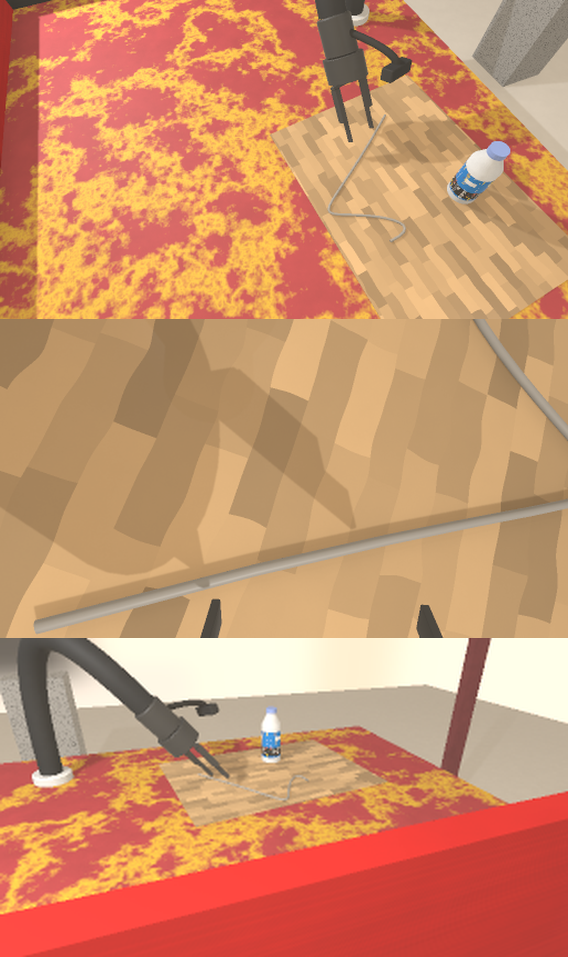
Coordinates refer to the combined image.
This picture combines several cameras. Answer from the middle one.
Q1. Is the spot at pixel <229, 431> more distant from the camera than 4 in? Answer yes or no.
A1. Yes.

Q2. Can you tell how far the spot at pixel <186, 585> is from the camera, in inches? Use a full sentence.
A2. In this image, the depth of the spot at pixel <186, 585> is roughly 6.1 in.

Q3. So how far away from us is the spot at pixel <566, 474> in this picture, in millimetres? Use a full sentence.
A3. The distance from the camera to the spot at pixel <566, 474> is 214 mm.

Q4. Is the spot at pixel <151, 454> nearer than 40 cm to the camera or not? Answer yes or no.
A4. Yes.

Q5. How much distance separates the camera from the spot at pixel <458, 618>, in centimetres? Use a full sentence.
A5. The range from the camera to the spot at pixel <458, 618> is 18.1 cm.

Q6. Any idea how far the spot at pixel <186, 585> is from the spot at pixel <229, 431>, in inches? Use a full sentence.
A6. The actual distance between the spot at pixel <186, 585> and the spot at pixel <229, 431> is close to 2.6 in.

